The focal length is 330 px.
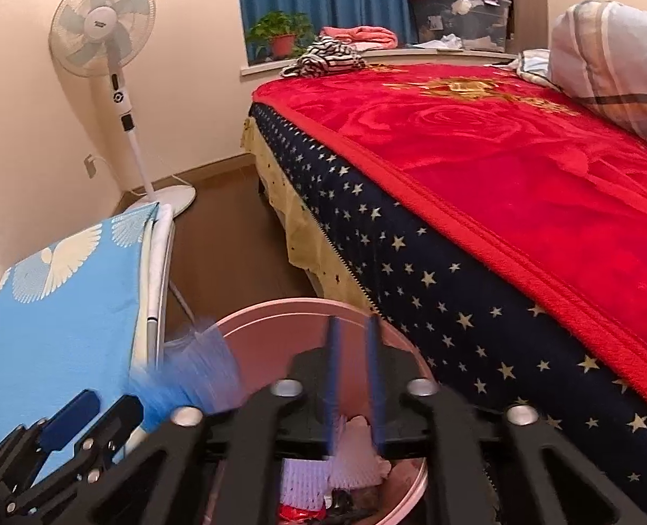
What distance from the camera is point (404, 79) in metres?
0.671

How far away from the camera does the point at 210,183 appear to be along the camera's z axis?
1540mm

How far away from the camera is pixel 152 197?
128.6 cm

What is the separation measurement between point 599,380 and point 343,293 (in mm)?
303

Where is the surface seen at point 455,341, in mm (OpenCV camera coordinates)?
(85, 53, 195)

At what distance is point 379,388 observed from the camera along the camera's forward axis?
81mm

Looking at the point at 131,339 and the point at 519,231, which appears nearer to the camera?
the point at 519,231

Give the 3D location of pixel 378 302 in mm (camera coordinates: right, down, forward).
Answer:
(52, 39, 304)

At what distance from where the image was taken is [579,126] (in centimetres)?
33.0

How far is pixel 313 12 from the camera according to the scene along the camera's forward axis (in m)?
1.711

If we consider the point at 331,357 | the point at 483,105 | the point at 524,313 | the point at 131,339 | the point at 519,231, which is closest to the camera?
the point at 331,357

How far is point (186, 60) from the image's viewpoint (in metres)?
1.184

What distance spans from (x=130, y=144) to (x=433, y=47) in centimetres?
174.7

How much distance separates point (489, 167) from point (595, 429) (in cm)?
21.2

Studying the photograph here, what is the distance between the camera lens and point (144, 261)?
1.337ft

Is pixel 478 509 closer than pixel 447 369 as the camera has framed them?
Yes

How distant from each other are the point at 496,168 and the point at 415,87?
15.96 inches

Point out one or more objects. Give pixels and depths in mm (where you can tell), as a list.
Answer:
- red wrapper (299, 514): 308 mm
- bed (535, 196): 191 mm
- white pedestal fan (104, 27)
